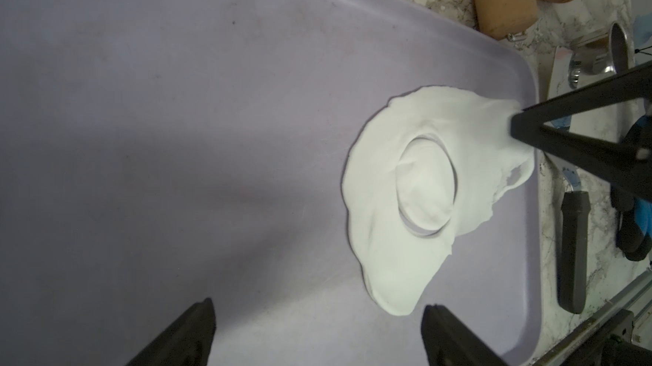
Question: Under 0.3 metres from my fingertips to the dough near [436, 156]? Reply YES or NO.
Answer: YES

